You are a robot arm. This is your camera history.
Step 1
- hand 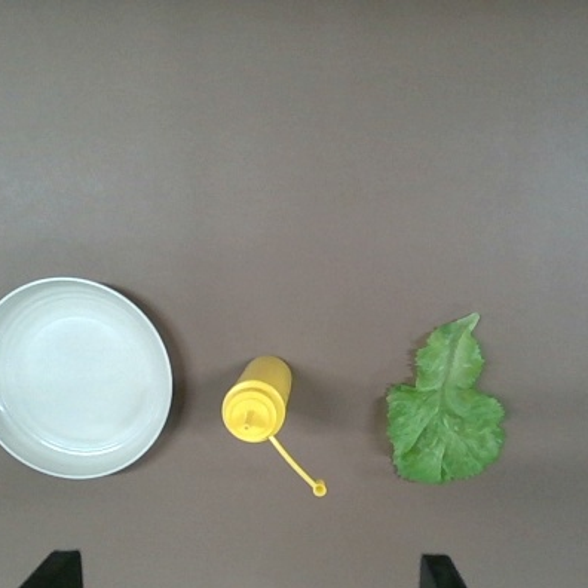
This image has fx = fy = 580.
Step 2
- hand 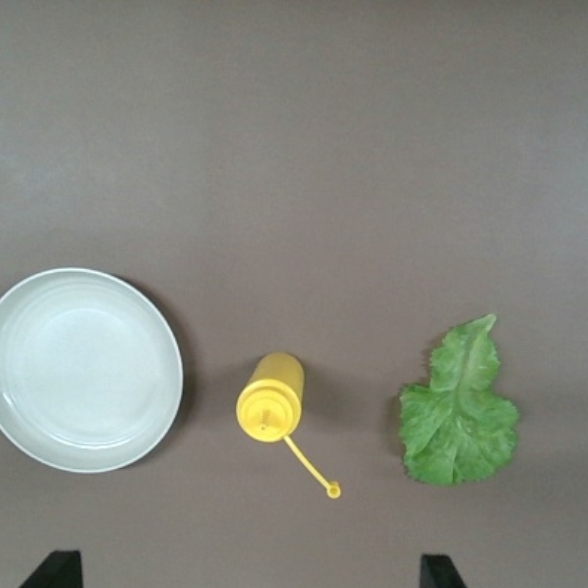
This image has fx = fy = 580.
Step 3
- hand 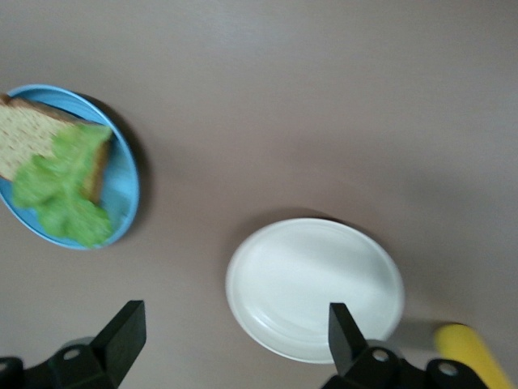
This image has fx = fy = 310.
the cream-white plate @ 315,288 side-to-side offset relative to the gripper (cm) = right by 7.8
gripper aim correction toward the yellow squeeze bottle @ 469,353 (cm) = right by 23.9 / down by 13.2
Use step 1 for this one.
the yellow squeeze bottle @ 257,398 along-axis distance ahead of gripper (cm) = 25.8
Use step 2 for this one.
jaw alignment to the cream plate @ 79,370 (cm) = left by 19.6 / up by 0.2
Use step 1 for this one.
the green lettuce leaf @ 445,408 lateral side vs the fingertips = right
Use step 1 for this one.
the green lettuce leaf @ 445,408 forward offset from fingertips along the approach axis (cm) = 37.9
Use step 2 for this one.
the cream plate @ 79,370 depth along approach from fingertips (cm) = 40.3
